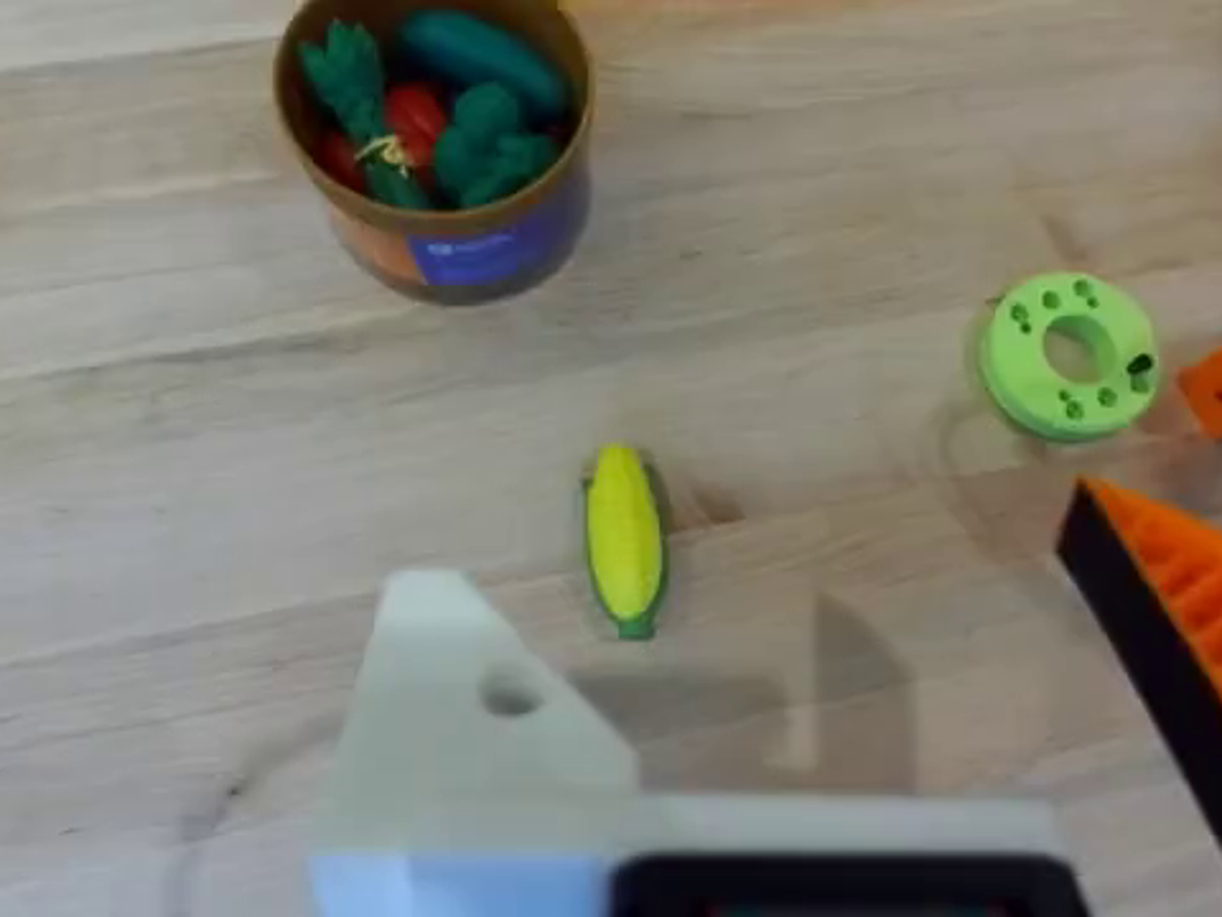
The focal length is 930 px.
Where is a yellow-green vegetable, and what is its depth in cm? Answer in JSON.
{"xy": [619, 533], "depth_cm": 42.0}
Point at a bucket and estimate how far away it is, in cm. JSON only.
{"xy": [436, 141], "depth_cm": 43.1}
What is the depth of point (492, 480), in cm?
45.2
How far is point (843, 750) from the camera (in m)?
0.425
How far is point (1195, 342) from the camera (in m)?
0.498
